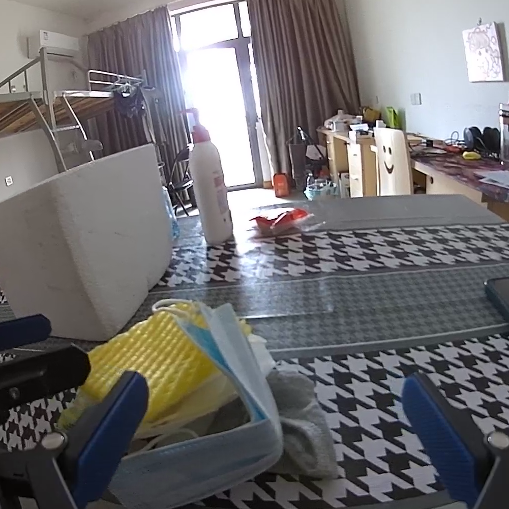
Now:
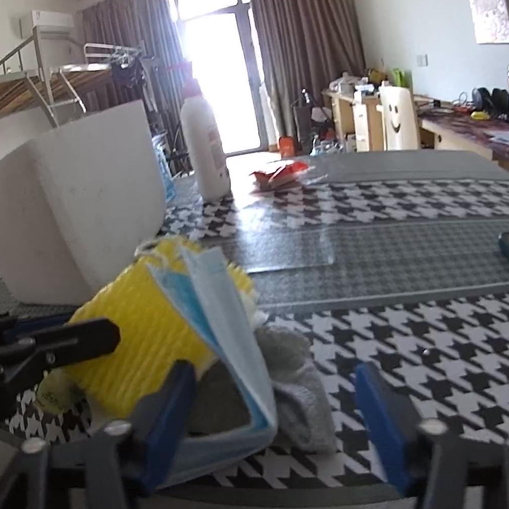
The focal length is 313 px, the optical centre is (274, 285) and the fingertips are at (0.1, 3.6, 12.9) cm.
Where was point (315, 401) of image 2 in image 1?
[320, 434]
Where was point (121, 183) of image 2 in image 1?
[135, 226]
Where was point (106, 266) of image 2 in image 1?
[120, 305]
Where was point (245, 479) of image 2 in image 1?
[260, 503]
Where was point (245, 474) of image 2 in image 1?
[259, 498]
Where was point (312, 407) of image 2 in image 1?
[318, 439]
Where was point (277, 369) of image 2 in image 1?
[287, 408]
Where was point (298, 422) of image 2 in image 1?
[305, 451]
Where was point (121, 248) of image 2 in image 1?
[134, 288]
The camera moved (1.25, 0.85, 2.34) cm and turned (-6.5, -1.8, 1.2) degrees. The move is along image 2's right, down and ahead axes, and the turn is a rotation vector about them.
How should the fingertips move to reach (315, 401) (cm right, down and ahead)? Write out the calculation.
Same point in image 1: (320, 434)
Lens distortion: too large to triangulate
Depth by eye ≈ 13.1 cm
Right of the camera ≈ 1.8 cm
Down from the camera ≈ 5.2 cm
Offset = (right, down, depth) − fingertips = (1.8, 5.2, 13.1) − (0.1, 3.6, 12.9) = (1.7, 1.6, 0.2) cm
Between the fingers? maybe
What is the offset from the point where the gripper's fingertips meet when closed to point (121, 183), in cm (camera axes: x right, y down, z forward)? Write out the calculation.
Same point in image 1: (135, 226)
Lens distortion: too large to triangulate
Depth by eye ≈ 26.9 cm
Right of the camera ≈ -15.0 cm
Down from the camera ≈ -10.0 cm
Offset = (right, down, depth) − fingertips = (-15.0, -10.0, 26.9) − (0.1, 3.6, 12.9) = (-15.1, -13.6, 14.0) cm
Between the fingers? no
